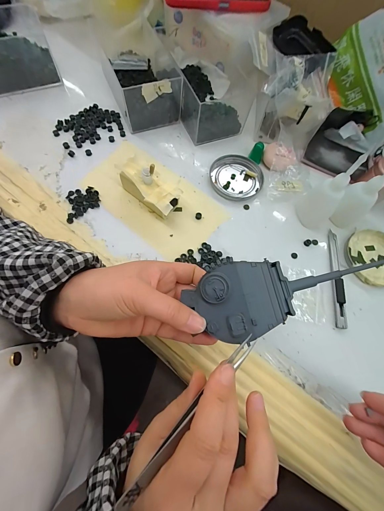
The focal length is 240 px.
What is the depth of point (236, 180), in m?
0.351
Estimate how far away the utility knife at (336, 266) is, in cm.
30.3
